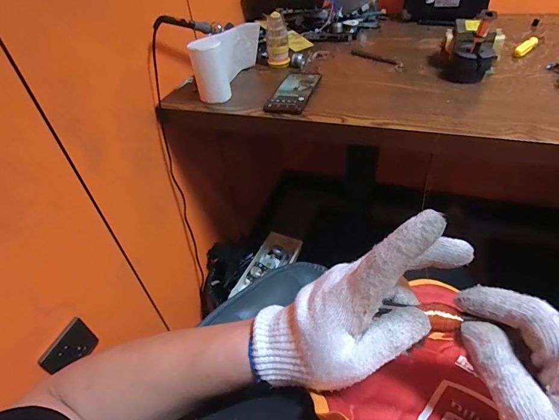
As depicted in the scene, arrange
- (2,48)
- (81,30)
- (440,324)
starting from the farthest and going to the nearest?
(81,30)
(2,48)
(440,324)

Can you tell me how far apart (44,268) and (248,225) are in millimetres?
733

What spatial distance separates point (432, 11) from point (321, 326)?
924 mm

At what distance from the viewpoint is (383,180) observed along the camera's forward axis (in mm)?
1094

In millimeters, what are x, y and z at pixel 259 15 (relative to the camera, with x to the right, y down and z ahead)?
(-51, -500, 892)

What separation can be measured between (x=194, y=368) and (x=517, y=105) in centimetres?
62.5

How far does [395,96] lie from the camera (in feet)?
2.060

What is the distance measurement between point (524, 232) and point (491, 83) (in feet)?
2.103

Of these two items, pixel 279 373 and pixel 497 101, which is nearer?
pixel 279 373

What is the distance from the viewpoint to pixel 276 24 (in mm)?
704

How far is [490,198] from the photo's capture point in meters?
1.089

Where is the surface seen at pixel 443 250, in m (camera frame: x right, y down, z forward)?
(0.120, 0.030, 0.253)

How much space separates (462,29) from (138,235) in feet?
2.446

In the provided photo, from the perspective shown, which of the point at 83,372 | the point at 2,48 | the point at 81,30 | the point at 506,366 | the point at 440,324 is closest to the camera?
the point at 506,366

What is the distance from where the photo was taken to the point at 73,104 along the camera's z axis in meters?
0.570

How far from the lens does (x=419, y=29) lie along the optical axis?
0.875 metres

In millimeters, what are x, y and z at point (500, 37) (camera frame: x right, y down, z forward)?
(402, -314, 629)

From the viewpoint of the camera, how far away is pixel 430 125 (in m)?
0.557

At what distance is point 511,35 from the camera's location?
0.763 metres

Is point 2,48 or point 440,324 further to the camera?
point 2,48

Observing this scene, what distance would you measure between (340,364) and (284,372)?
0.051 meters

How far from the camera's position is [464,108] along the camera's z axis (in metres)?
0.582

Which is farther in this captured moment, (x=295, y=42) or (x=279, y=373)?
(x=295, y=42)
